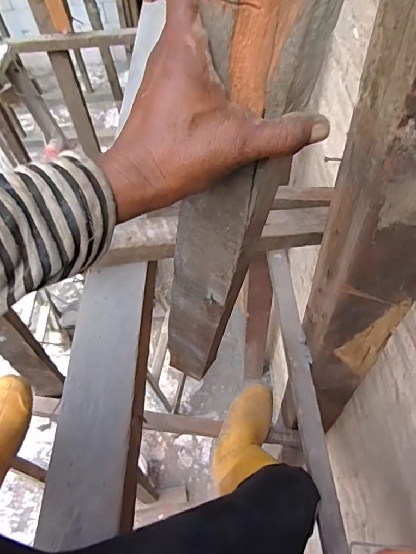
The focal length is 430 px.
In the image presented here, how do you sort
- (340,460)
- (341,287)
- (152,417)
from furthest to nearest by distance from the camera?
(340,460), (152,417), (341,287)

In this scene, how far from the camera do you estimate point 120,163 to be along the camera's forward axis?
0.253 metres

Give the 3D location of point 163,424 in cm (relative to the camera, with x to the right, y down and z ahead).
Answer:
(-10.8, 35.8, 101.6)

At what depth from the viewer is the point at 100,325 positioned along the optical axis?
724 millimetres

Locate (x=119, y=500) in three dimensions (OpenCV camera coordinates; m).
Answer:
(-0.120, 0.303, 0.566)

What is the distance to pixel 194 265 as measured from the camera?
1.448 ft

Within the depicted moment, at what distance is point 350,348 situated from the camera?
0.685 m

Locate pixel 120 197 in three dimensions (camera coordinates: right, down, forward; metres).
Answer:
(-0.050, -0.045, 0.249)

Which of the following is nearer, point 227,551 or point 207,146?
point 207,146

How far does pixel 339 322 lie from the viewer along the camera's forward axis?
0.603 metres

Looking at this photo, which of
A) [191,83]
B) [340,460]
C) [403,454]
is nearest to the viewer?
[191,83]

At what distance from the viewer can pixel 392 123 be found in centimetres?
34.7

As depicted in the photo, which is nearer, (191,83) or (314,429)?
(191,83)

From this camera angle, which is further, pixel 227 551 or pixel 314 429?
pixel 314 429

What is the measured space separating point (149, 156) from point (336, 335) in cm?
47.0

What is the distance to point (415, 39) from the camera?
0.975 ft

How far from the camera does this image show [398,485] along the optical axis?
816 mm

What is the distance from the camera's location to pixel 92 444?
23.97 inches

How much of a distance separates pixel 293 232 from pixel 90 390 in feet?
1.527

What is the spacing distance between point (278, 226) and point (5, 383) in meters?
0.555

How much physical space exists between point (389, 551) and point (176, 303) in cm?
36.2

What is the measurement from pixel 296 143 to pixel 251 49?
59mm

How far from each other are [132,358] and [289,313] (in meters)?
0.292
